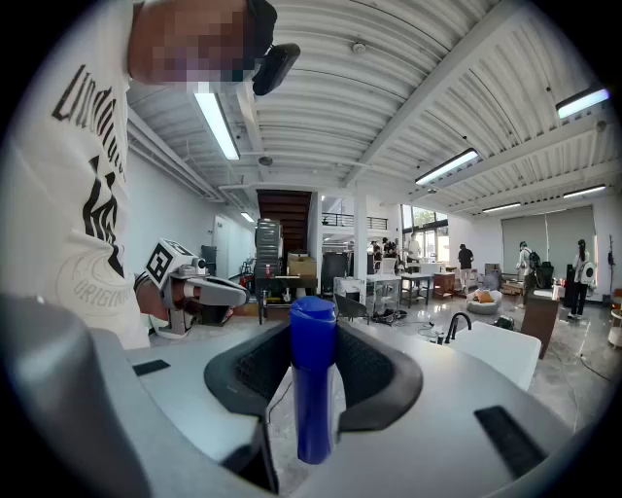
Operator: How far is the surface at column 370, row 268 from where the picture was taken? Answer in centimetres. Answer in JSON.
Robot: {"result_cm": 338.1}
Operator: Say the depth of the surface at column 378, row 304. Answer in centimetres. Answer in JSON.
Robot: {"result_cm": 313.5}
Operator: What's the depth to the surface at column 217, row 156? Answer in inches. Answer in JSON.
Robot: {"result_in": 79.4}
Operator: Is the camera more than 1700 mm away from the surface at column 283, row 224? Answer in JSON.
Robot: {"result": true}
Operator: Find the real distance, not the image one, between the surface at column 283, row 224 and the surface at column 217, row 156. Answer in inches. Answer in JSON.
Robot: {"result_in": 94.5}
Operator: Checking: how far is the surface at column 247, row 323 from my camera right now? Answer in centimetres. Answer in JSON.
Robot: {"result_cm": 233.6}
